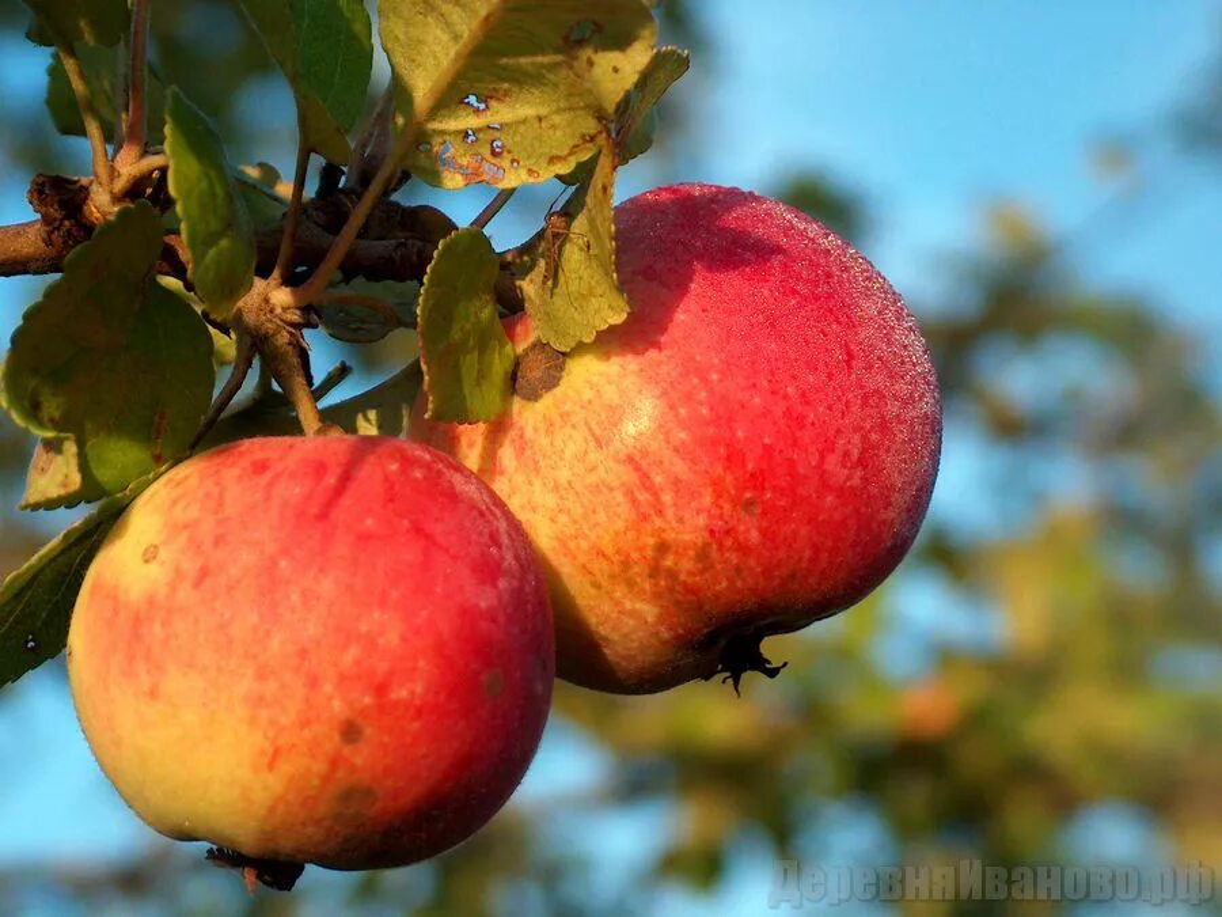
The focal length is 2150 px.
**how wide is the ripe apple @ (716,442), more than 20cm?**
nope

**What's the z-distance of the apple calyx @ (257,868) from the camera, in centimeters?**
roughly 29.2cm

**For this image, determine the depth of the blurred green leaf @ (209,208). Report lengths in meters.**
roughly 0.275m

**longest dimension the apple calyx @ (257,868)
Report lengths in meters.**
roughly 0.013m

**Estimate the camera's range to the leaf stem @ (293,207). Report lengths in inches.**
roughly 11.8in

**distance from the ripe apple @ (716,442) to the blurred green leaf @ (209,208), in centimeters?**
roughly 7.7cm

